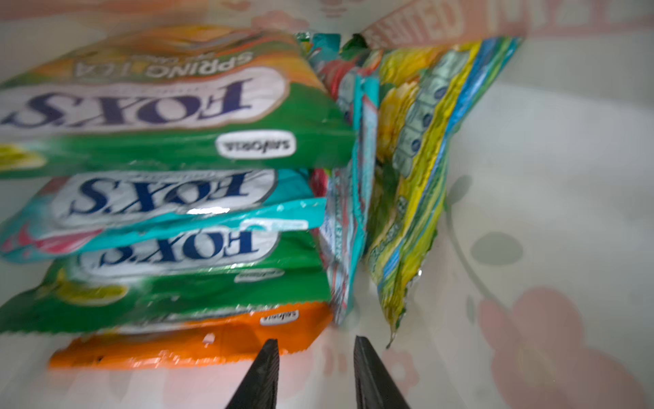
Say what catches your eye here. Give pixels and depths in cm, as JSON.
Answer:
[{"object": "orange packet", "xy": [183, 348], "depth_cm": 12.0}]

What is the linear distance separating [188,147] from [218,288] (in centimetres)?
6.6

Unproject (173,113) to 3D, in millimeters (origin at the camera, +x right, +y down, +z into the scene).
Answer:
(-48, -34, 78)

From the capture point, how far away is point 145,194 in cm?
10.0

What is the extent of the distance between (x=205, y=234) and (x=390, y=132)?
9.4 centimetres

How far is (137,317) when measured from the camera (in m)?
0.10

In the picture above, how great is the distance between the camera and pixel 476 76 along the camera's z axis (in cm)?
7.0

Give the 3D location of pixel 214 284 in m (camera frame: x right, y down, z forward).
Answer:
(-0.050, 0.029, 0.114)

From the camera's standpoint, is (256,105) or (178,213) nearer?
(256,105)

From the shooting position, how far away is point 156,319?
4.19 inches

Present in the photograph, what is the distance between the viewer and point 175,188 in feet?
0.33

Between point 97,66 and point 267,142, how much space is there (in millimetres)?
81

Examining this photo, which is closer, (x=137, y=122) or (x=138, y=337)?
(x=137, y=122)

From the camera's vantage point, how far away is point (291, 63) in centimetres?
9.5

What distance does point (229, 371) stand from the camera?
133mm

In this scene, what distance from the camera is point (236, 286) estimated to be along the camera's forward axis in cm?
11.4

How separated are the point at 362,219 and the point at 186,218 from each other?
77 millimetres
